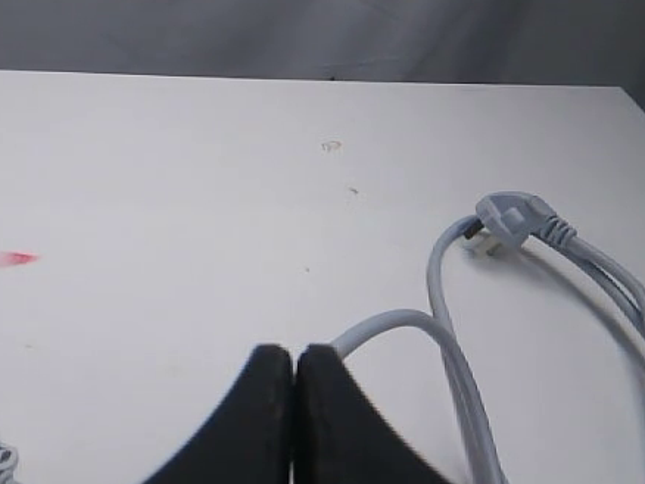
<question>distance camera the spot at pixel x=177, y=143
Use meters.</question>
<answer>0.565 meters</answer>
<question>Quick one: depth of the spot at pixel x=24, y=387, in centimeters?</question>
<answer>34.7 centimeters</answer>
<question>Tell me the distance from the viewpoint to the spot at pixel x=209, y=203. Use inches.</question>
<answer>19.5 inches</answer>
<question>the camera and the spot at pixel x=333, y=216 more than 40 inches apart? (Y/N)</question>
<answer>N</answer>
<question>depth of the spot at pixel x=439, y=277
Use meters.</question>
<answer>0.439 meters</answer>
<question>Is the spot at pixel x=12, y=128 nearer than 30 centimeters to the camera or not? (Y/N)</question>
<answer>N</answer>
